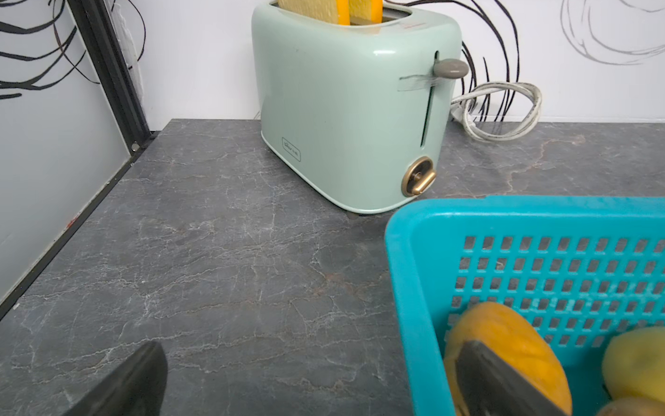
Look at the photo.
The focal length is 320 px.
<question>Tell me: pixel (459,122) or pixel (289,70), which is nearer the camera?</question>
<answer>pixel (289,70)</answer>
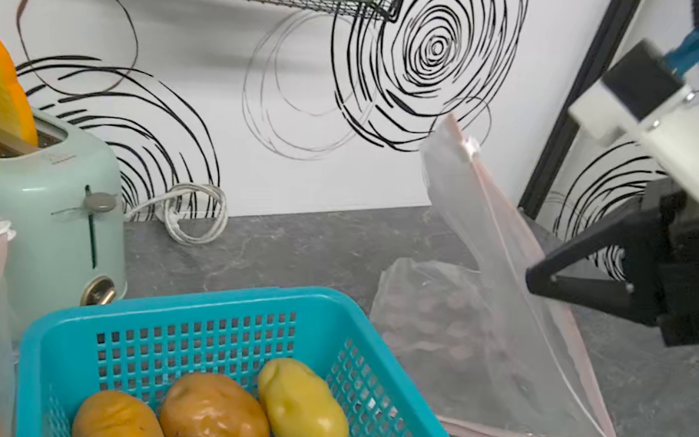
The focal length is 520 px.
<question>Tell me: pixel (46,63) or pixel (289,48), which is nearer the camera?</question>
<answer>pixel (46,63)</answer>
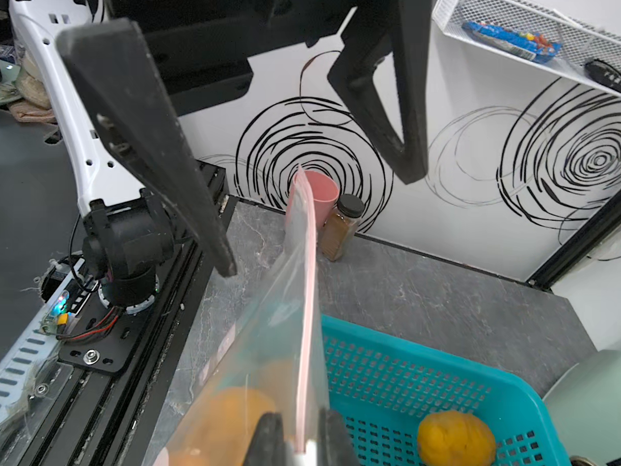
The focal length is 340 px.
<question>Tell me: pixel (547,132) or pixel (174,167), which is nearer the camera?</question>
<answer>pixel (174,167)</answer>
